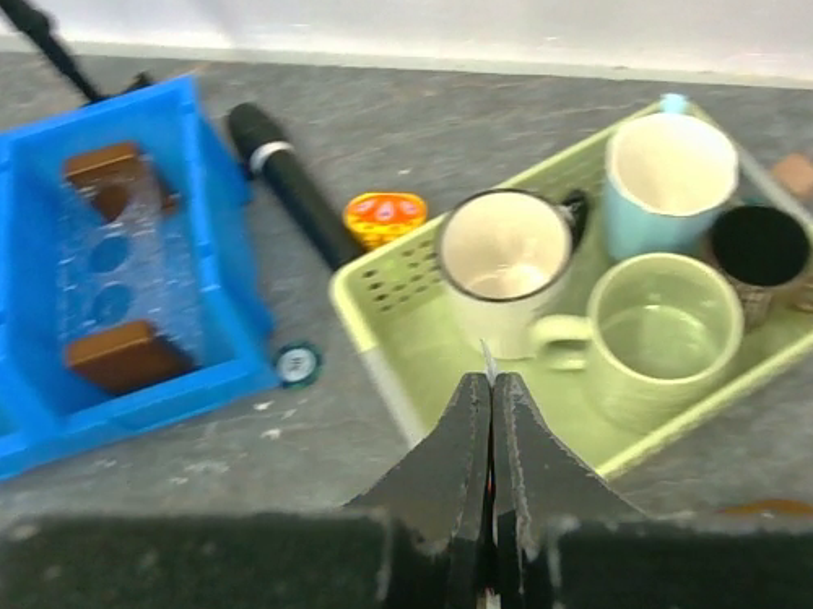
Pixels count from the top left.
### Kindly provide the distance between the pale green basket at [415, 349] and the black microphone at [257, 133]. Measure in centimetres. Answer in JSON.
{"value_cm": 24}

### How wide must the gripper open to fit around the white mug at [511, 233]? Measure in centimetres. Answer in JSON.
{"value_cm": 9}

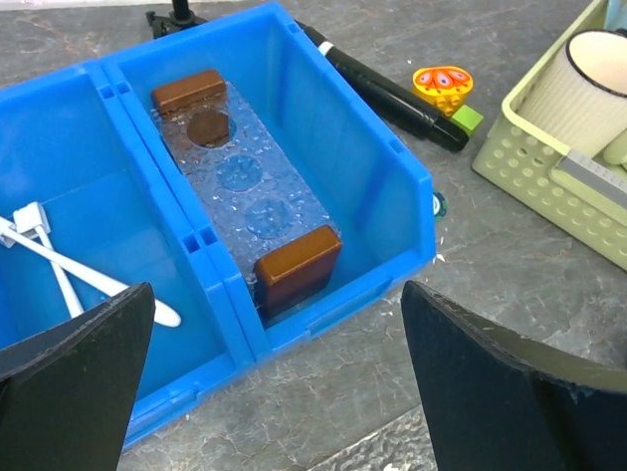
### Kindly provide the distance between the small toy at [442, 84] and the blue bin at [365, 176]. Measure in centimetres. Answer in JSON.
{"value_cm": 18}

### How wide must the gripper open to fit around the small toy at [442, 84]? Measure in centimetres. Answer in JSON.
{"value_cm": 5}

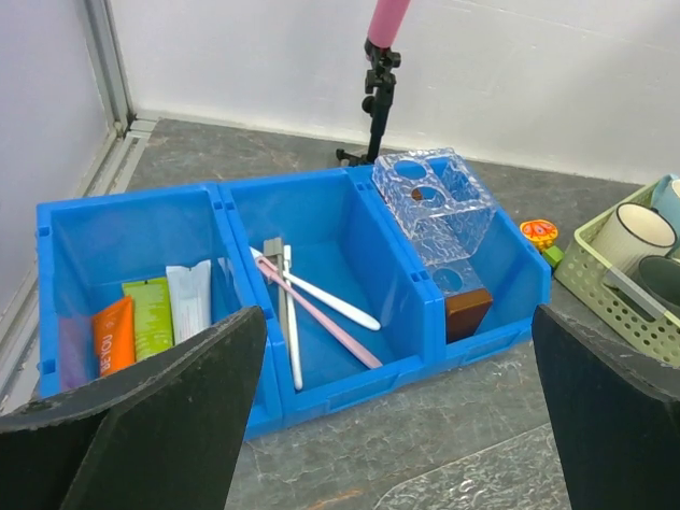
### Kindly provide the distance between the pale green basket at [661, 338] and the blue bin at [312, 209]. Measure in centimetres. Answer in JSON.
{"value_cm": 45}

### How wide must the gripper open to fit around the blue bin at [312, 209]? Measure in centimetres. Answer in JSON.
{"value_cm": 15}

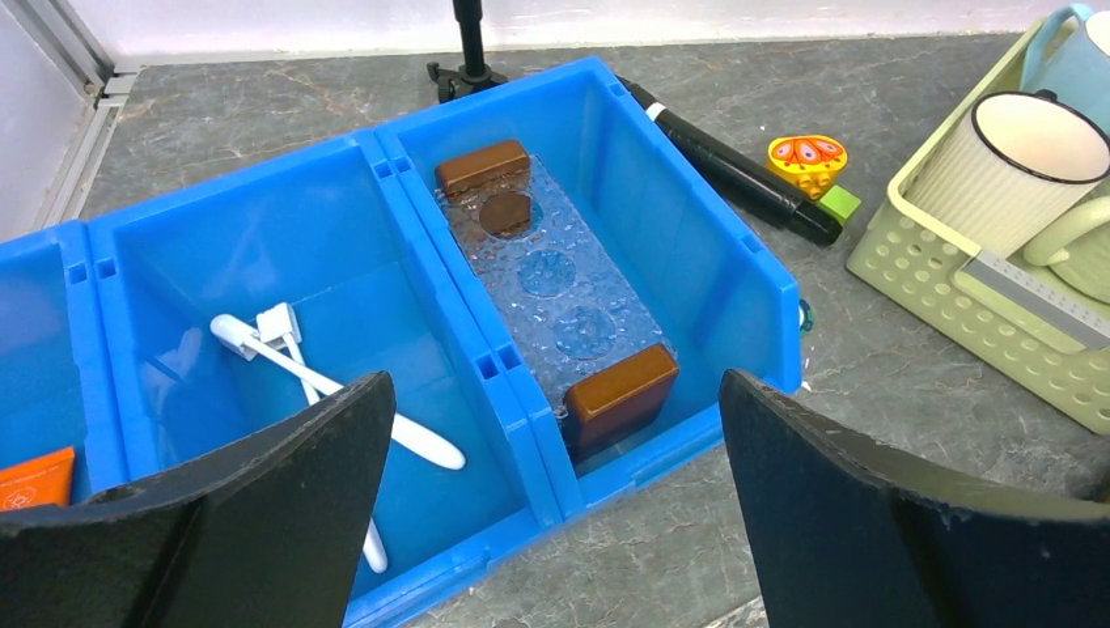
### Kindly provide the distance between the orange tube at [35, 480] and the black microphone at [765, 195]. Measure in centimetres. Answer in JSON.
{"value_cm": 49}

